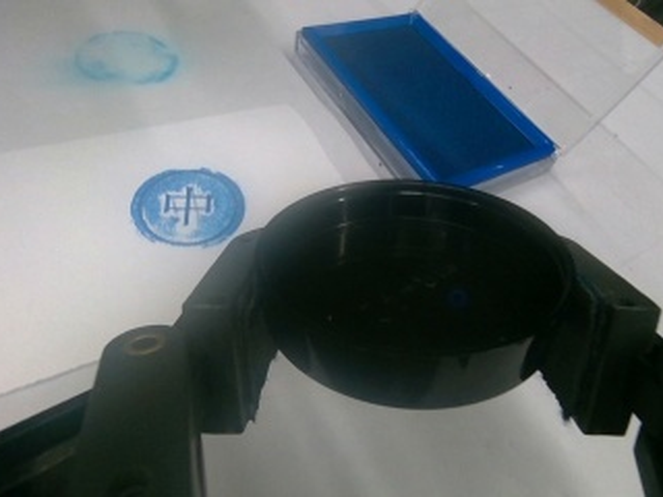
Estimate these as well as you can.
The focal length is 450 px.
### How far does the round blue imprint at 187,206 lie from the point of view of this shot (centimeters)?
It's roughly 18.8 cm from the lens.

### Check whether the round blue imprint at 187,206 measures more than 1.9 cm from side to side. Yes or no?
Yes.

